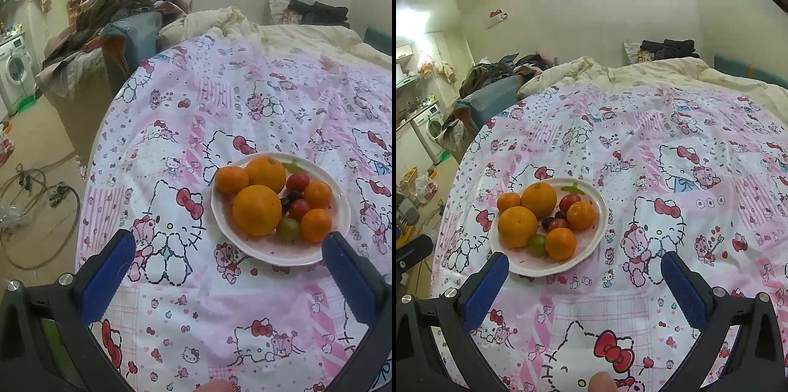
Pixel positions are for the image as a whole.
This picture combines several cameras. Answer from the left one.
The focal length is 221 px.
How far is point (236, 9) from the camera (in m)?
0.92
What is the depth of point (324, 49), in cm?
100.9
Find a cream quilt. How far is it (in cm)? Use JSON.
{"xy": [316, 33], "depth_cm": 109.3}
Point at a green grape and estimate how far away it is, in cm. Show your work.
Pixel: (288, 228)
Edges: (282, 241), (293, 219)
Size in the image = sqrt((293 - 282)^2 + (241 - 219)^2) = 25 px
Actual size ≈ 3.1 cm
Depth = focal length * actual size / size in the image = 221 * 3.1 / 25 = 27.4 cm
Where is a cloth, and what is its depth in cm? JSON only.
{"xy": [298, 111], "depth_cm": 50.0}
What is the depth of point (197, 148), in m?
0.36
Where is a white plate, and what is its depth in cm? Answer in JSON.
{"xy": [298, 254], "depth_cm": 25.0}
